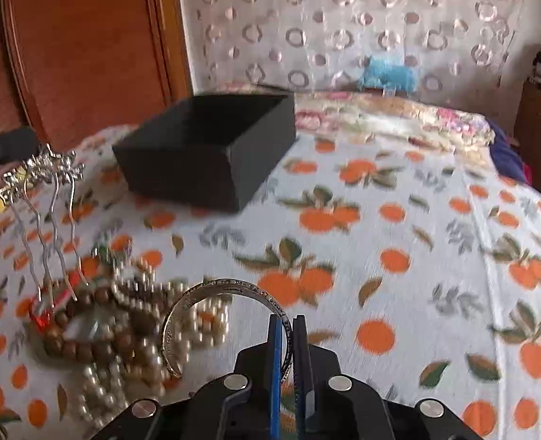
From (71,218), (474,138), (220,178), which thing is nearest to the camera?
(220,178)

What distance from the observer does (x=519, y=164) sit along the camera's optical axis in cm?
80.7

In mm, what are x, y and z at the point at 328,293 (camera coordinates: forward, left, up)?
(164, -34, -42)

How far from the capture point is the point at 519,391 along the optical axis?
95mm

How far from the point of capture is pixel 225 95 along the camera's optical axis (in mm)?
296

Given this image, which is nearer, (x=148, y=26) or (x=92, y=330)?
(x=92, y=330)

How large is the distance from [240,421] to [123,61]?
4.355 feet

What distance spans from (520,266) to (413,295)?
0.101m

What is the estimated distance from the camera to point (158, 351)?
0.131 m

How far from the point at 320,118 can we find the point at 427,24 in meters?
1.218

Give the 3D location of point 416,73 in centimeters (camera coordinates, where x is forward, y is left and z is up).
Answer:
(162.9, -95.7, 102.1)

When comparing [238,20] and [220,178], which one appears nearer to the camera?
[220,178]

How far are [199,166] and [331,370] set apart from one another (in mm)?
166

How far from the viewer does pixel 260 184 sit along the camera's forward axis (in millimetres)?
247

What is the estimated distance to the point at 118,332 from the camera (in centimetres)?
13.3

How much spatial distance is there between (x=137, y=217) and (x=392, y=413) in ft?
0.787

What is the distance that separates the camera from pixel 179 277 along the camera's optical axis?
18.5cm

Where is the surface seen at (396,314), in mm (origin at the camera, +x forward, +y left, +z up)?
(148, -70, -52)

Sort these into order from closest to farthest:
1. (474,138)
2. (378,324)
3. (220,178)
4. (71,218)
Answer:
(378,324) → (220,178) → (71,218) → (474,138)

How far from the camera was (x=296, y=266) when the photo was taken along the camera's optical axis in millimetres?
182

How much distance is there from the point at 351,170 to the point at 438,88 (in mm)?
1903

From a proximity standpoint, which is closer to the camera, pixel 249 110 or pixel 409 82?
pixel 249 110

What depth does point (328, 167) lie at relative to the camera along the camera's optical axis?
0.264 metres
